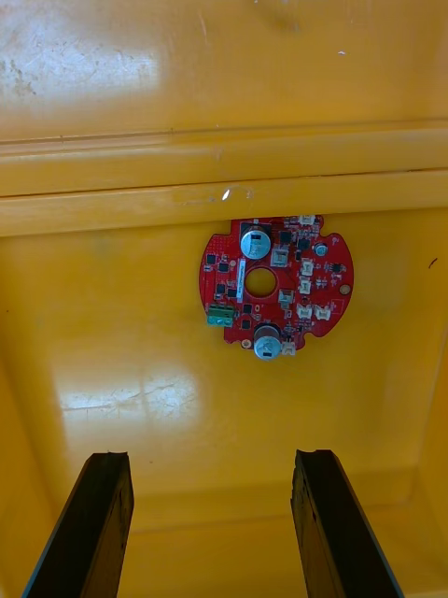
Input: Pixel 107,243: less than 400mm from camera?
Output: yes
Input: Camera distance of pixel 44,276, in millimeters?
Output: roughly 218mm
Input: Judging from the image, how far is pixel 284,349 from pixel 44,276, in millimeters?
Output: roughly 153mm
